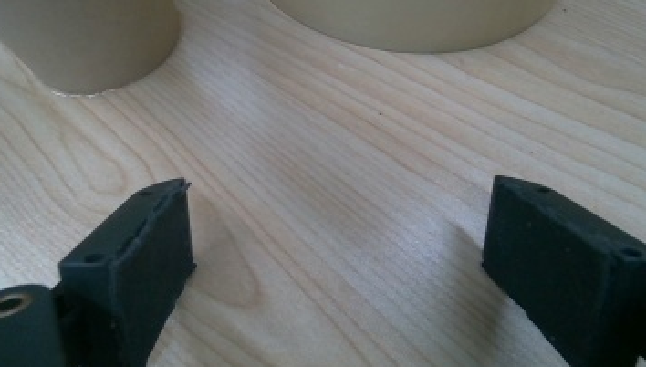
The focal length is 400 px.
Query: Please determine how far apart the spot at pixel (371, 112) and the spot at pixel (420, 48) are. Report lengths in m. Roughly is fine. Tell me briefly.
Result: About 0.03 metres.
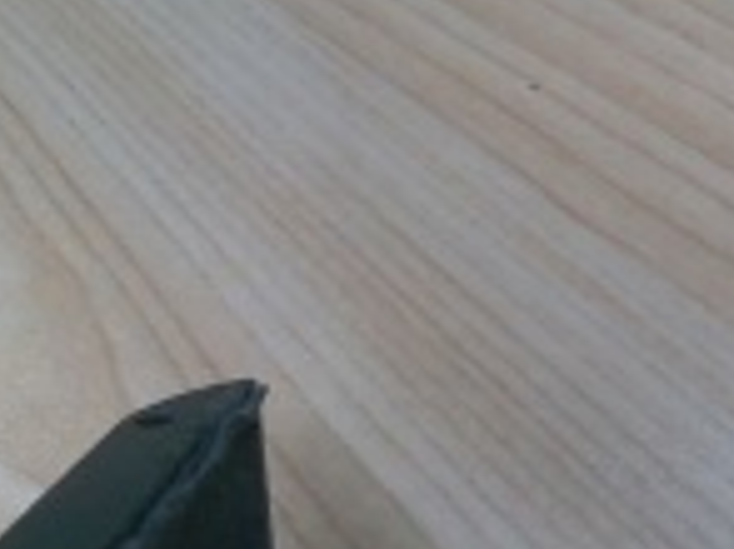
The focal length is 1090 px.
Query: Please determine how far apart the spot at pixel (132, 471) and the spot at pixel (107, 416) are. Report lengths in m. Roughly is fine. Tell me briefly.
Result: About 0.04 metres.
